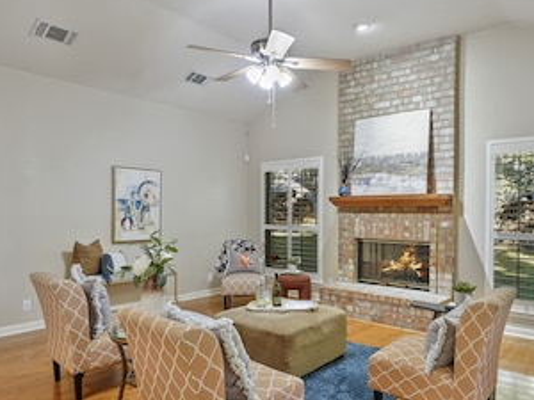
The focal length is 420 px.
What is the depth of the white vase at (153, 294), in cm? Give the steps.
Edge pixels: (156, 278), (156, 314)
True span ≈ 24.1 cm
Span in pixels = 314 - 278 = 36 px
Depth = focal length × true span / span in pixels = 420 × 24.1 / 36 = 281.2 cm
